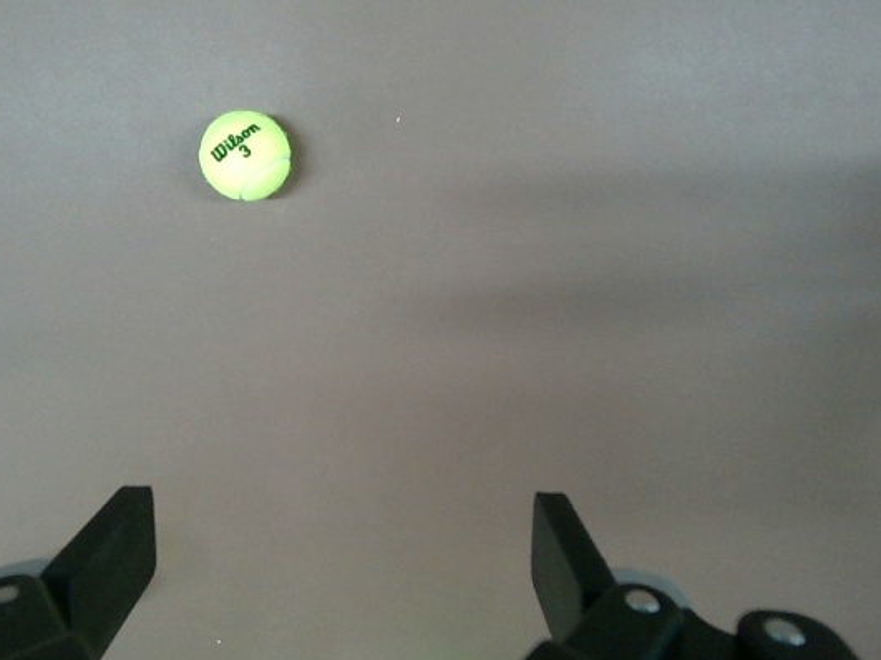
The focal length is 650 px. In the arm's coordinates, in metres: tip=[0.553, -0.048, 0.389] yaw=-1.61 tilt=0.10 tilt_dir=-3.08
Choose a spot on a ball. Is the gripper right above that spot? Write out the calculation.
Ball: pixel (244, 155)
Where the gripper would land: (368, 273)
Gap right in the image ~ -0.087 m
Gap up in the image ~ 0.100 m
Image right, in the arm's axes = (cos(yaw), sin(yaw)) = (cos(-1.61), sin(-1.61)) = (-0.039, -0.999)
Image up, in the arm's axes = (-sin(yaw), cos(yaw)) = (0.999, -0.039)
Move = gap right * image right + gap up * image up = -0.087 * (-0.039, -0.999) + 0.100 * (0.999, -0.039) = (0.103, 0.083) m
New position = tip + move = (0.553, -0.048) + (0.103, 0.083) = (0.656, 0.035) m
Length of the move = sqrt(0.103**2 + 0.083**2) = 0.132 m
Lined up (within 0.02 m)? 0.132 >= 0.02, so no
